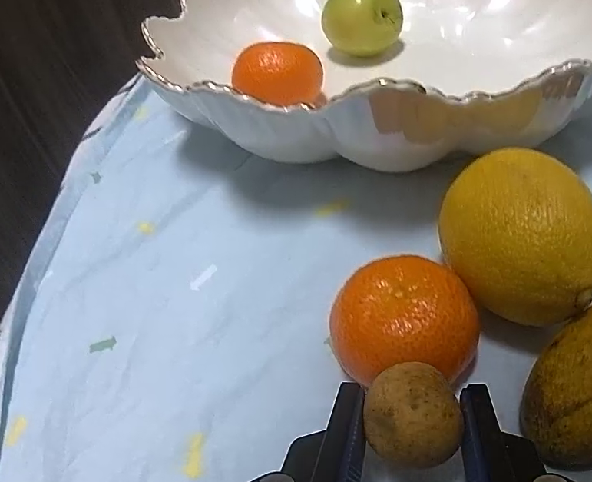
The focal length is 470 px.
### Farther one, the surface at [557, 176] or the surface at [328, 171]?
the surface at [328, 171]

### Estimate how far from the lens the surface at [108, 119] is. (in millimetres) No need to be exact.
about 309 millimetres

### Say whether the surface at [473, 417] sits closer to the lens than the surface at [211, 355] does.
yes

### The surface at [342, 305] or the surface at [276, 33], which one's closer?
the surface at [342, 305]

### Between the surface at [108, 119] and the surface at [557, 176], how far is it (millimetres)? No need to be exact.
about 288 millimetres

